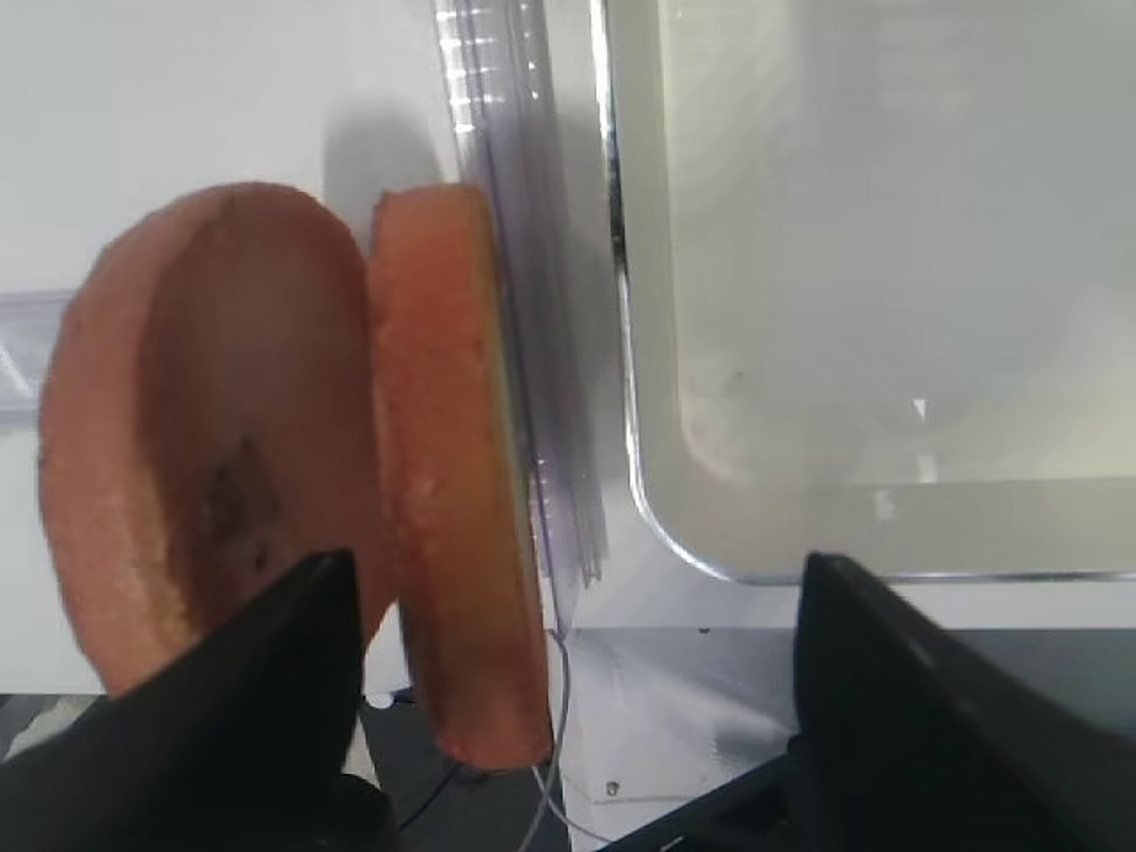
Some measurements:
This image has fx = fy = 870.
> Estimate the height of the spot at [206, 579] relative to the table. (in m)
0.093 meters
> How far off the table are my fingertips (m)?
0.086 meters
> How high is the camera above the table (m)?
0.183 meters
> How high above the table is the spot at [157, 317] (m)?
0.081 meters
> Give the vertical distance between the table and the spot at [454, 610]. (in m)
0.098 meters
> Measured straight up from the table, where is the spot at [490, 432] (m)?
0.089 meters
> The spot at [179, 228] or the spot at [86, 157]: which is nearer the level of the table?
the spot at [86, 157]
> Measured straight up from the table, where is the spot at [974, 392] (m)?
0.000 meters
